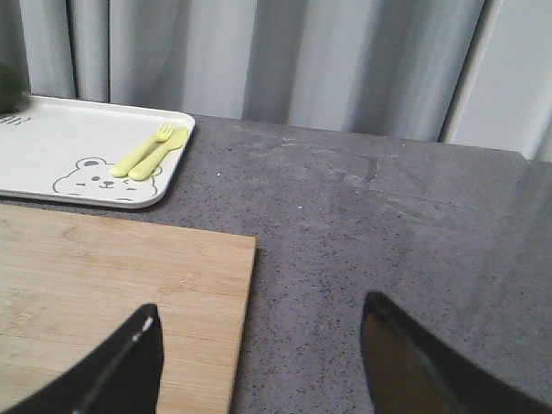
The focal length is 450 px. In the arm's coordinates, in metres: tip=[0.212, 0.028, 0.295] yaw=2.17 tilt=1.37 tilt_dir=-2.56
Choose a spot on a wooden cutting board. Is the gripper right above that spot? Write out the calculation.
Wooden cutting board: pixel (57, 279)
Where the gripper would land: below the image
Offset right in the image ≈ -0.158 m
Offset up in the image ≈ 0.203 m
Image right, in the arm's axes = (cos(yaw), sin(yaw)) = (cos(2.17), sin(2.17)) = (-0.564, 0.826)
Image up, in the arm's axes = (-sin(yaw), cos(yaw)) = (-0.826, -0.564)
Move = offset right × image right + offset up × image up = -0.158 × (-0.564, 0.826) + 0.203 × (-0.826, -0.564) = (-0.079, -0.245) m
Goal = tip + move = (0.212, 0.028) + (-0.079, -0.245) = (0.133, -0.217) m
Length of the move = √((-0.079)² + (-0.245)²) = 0.257 m
Lined up (within 0.02 m)? 0.257 ≥ 0.02, so no
